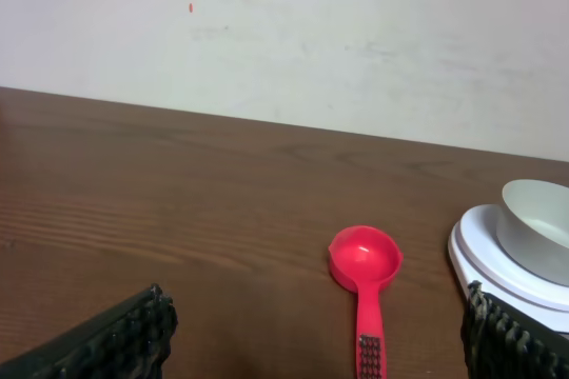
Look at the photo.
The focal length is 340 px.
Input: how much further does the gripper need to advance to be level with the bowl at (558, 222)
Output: About 23.6 cm, forward only.
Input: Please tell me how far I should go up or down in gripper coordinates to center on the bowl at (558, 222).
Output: The gripper should go 11.6 cm down.
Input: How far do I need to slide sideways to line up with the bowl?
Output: It's 25.0 cm right.
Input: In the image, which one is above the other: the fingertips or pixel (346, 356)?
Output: The fingertips appear above pixel (346, 356) in the image.
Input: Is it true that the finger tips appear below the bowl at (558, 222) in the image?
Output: Yes.
